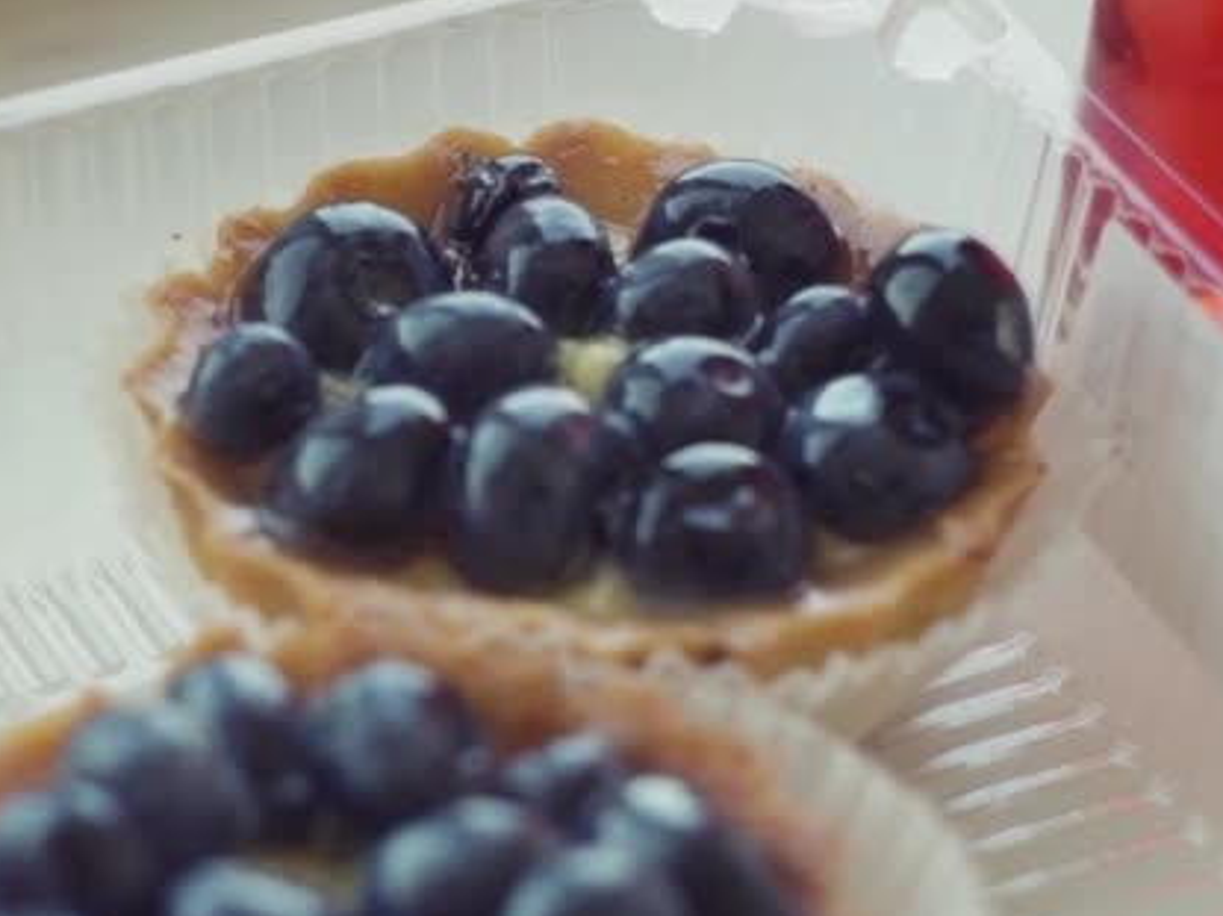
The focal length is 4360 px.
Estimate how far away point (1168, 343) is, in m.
0.389
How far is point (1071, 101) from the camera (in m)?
0.421
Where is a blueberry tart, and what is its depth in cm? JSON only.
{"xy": [596, 404], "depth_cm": 36.8}
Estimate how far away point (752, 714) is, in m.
0.350
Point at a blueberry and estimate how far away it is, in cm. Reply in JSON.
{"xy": [340, 278], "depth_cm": 38.0}
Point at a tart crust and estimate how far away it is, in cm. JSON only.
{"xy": [558, 625], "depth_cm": 35.4}
